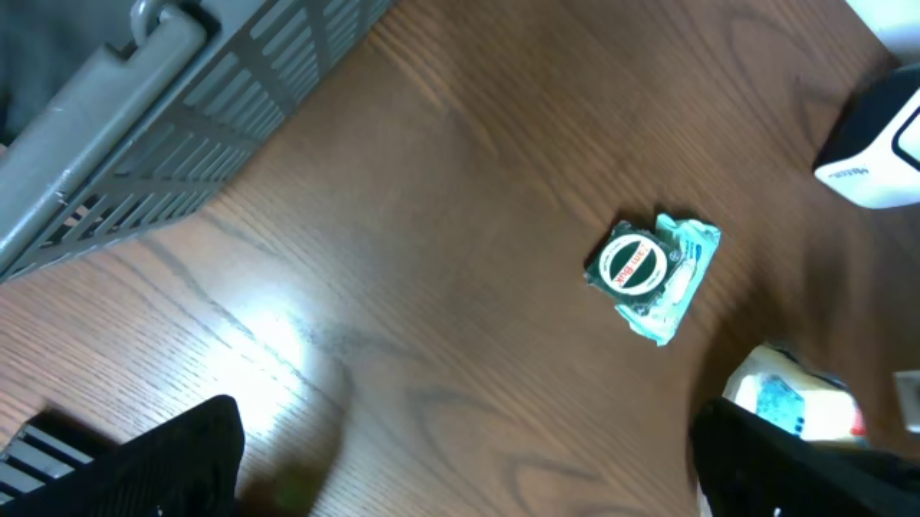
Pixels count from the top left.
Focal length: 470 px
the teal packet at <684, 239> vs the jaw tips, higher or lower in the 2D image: higher
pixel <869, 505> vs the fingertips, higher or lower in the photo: lower
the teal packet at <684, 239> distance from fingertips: 388 mm
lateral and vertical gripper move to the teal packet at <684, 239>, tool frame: right 201 mm / down 97 mm
